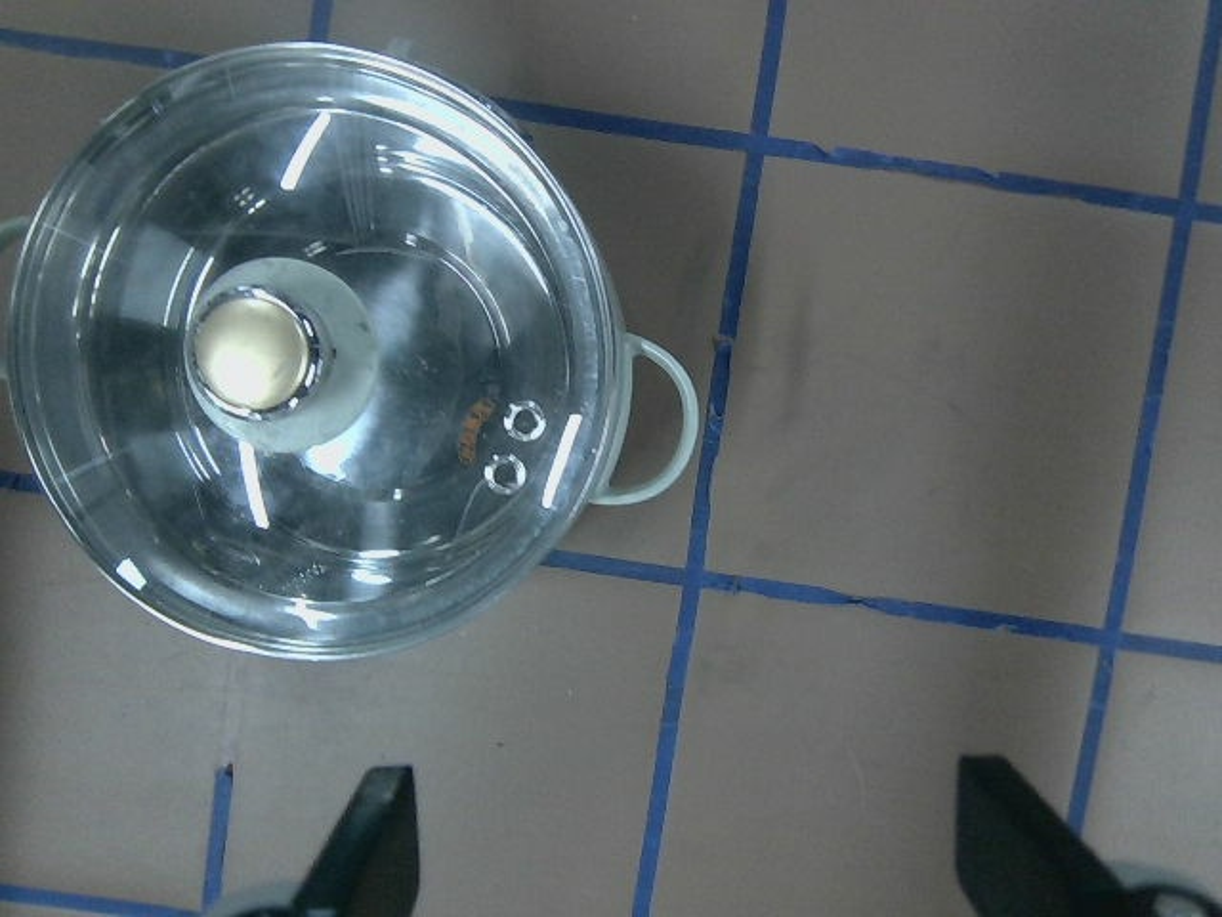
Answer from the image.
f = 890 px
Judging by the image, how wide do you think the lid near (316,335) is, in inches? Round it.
The lid near (316,335) is approximately 9 in in width.
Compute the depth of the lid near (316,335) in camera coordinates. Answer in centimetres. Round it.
The lid near (316,335) lies at roughly 29 cm from the camera.
